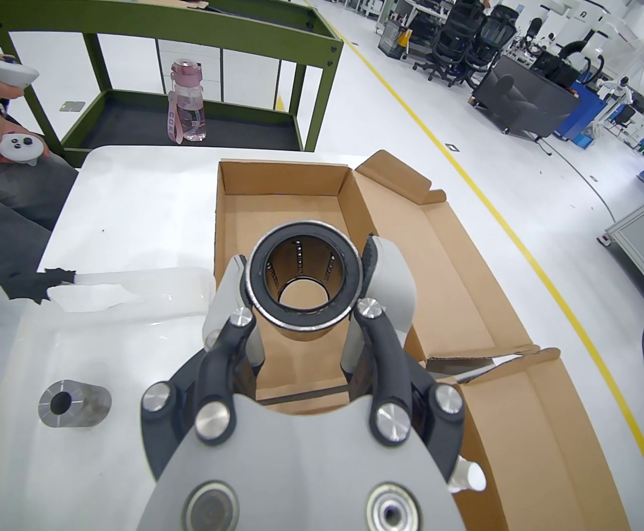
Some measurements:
> If I drew a straight line from the spot at pixel 336,330 to the spot at pixel 78,355, how long would it be, in inches? Round it.
12
> Distance, the spot at pixel 210,109 to the spot at pixel 478,102, in inches? Round it.
147
> What's the as-the-crow-flies distance from the spot at pixel 394,119 to the spot at pixel 531,313, in inches? Round it.
76
> The spot at pixel 336,330 — depth, in inches? Round it.
12
> Tell me the distance from the viewpoint to the spot at pixel 394,119. (in inches) Round it.
88
> Need depth of the spot at pixel 478,102 from the camera. (in inches) Round it.
120
> For the spot at pixel 78,355 and the spot at pixel 282,411, how much farther from the camera is the first, in inches? Round it.
2
> For this image, is the camera closer to the spot at pixel 210,109 or not, when compared with the spot at pixel 531,313?
yes
